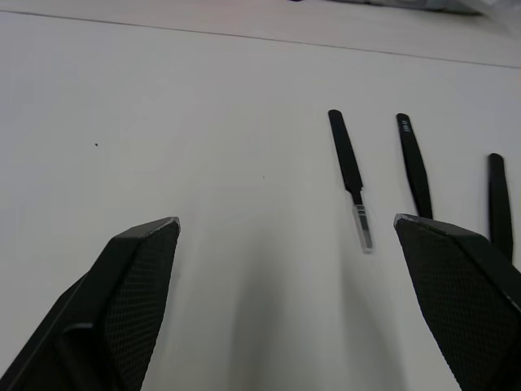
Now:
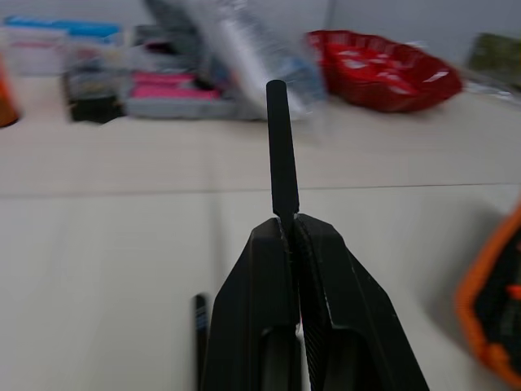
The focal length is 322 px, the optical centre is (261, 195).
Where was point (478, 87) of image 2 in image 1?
out of view
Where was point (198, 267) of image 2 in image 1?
[400, 97]
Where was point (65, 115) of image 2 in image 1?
out of view
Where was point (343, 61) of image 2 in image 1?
out of view
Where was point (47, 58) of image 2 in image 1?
out of view
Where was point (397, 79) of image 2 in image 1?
out of view
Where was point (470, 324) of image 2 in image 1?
out of view
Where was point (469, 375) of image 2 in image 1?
out of view
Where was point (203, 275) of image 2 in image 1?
[405, 102]
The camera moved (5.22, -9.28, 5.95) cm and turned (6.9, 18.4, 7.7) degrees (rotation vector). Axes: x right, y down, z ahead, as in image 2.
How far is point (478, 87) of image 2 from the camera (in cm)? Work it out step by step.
In image 1: out of view, so can't triangulate
Depth by eye ≈ 55.9 cm
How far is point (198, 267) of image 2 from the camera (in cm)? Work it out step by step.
In image 1: (400, 97)
Lens distortion: small
Corrected for the turn = (400, 97) rotated by (-6.9, -18.4, -7.7) degrees = (277, 134)
Disparity in y = 134 - 267 = -133 px
Pixels from centre = 134 - 195 = -61 px
Depth = (focal length · move down - pixels from centre · move ahead) / disparity = (322 · (-9.28) - (-61) · 5.95) / (-133) = (-2988.16 - (-362.95)) / (-133) = -2625.21 / (-133) = 19.7 cm
